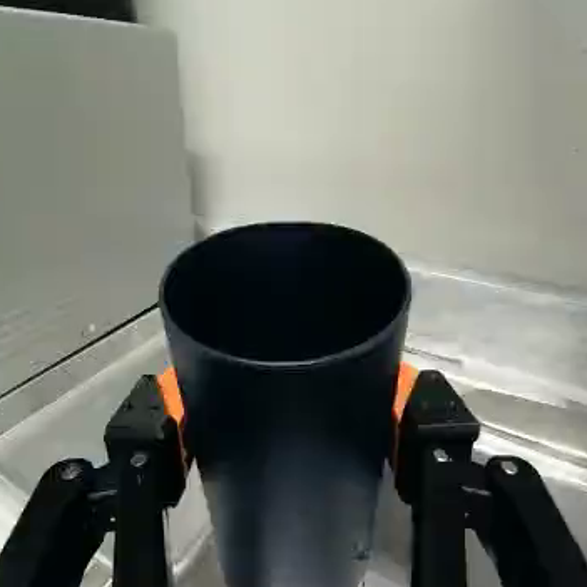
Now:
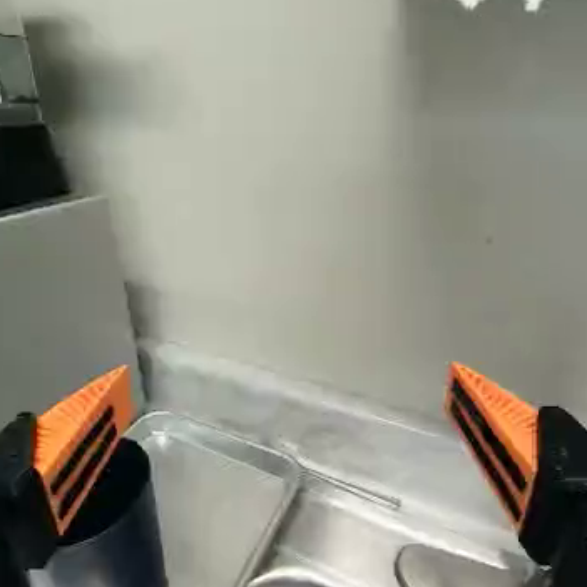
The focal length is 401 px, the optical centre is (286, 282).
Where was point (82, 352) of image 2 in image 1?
[146, 194]
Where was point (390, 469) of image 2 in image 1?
[451, 328]
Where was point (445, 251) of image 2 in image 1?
[534, 73]
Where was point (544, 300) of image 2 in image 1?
out of view
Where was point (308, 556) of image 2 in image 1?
hidden
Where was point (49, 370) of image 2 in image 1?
[116, 201]
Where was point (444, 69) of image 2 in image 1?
out of view
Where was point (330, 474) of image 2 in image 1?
hidden
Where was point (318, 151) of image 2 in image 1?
out of view
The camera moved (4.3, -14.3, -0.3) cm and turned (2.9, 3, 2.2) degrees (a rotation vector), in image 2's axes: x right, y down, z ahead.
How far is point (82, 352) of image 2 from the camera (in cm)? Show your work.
Same point in image 1: (146, 194)
Lens distortion: small
Without the rotation = (146, 194) rotated by (-2.9, -3, -2.2) degrees = (121, 219)
Shift in y = 219 − 352 = -133 px
Pixels from centre = 219 − 282 = -63 px
Depth = (focal length × move down − pixels from centre × move ahead) / shift = (401 × (-14.3) − (-63) × (-0.3)) / (-133) = (-5734.3 − 18.9) / (-133) = -5753.2 / (-133) = 43.3 cm
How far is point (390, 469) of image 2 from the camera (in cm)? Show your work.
Same point in image 1: (451, 328)
Lens distortion: small
Without the rotation = (451, 328) rotated by (-2.9, -3, -2.2) degrees = (430, 342)
Shift in y = 342 − 469 = -127 px
Pixels from centre = 342 − 282 = 60 px
Depth = (focal length × move down − pixels from centre × move ahead) / shift = (401 × (-14.3) − 60 × (-0.3)) / (-127) = (-5734.3 − (-18)) / (-127) = -5716.3 / (-127) = 45.0 cm
